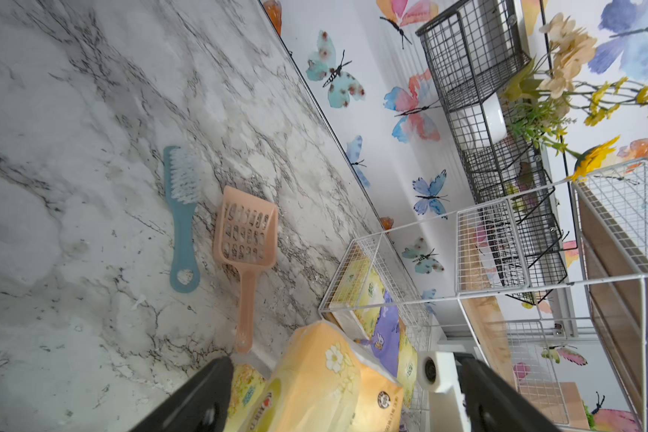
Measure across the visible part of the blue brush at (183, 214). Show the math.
Real size ≈ 16.0 cm
Opposite edges: (180, 148), (187, 292)
Size in pixels = √((187 - 180)² + (292 - 148)²) = 144 px
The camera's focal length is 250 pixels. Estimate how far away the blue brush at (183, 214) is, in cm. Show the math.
Distance = focal length × real size / size in pixels = 250 × 16.0 / 144 = 27.8 cm
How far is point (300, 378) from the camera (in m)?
0.157
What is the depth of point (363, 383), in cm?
18.3
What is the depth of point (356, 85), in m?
0.568
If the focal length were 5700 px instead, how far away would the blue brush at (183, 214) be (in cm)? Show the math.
Distance = focal length × real size / size in pixels = 5700 × 16.0 / 144 = 633.3 cm
